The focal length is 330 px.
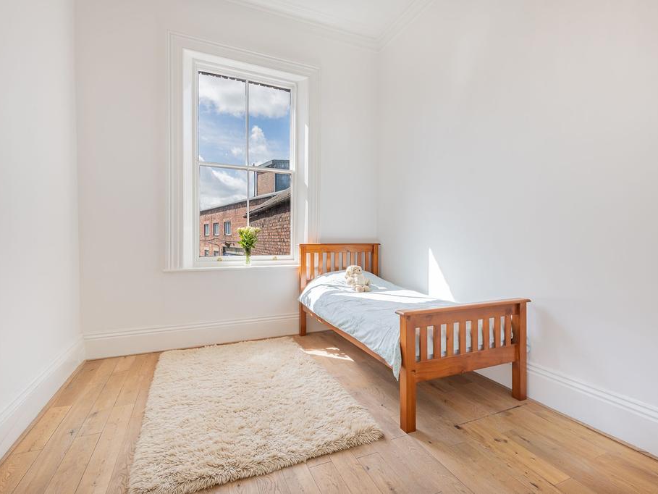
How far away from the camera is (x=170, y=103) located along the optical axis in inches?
105

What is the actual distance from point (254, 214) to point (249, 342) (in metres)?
1.16

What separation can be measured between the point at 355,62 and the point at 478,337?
2.85 meters

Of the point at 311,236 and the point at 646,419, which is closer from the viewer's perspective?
the point at 646,419

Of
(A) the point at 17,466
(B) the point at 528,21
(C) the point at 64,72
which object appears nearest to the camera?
(A) the point at 17,466

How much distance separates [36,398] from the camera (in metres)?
1.76

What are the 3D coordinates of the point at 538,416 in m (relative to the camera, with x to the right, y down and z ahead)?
(1.08, 0.87, 1.68)

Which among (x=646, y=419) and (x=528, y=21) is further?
(x=528, y=21)

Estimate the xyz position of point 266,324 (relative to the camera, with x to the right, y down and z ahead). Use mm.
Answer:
(-558, 696, 2999)

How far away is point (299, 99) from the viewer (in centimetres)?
323

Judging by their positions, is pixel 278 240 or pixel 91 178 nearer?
pixel 91 178

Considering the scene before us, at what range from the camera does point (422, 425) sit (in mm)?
1600

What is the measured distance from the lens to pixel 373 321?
1879 mm

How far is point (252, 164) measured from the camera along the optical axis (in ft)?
10.3

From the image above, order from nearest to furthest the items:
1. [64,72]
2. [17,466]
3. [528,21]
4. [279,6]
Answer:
[17,466]
[528,21]
[64,72]
[279,6]

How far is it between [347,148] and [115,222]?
209 cm

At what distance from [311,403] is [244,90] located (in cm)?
270

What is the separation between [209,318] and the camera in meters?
2.82

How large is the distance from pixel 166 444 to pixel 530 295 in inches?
77.8

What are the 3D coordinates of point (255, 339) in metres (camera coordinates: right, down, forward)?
(-0.64, 0.81, 2.95)

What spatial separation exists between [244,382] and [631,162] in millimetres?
2299

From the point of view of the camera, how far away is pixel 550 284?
5.82 ft

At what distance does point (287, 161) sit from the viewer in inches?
128
